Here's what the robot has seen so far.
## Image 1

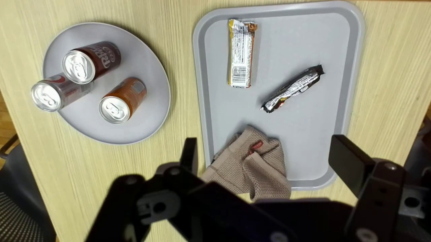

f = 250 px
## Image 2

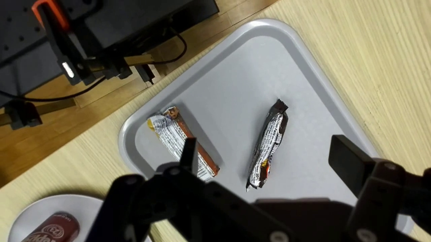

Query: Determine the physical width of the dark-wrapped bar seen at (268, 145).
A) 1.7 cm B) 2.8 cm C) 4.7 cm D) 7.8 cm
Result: B
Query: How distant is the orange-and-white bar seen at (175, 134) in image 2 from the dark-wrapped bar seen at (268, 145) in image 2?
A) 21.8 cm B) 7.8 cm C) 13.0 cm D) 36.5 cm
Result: C
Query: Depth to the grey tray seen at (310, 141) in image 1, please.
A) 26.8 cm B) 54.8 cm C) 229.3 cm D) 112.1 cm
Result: B
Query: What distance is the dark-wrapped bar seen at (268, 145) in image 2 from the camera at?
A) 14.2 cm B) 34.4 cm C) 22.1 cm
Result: B
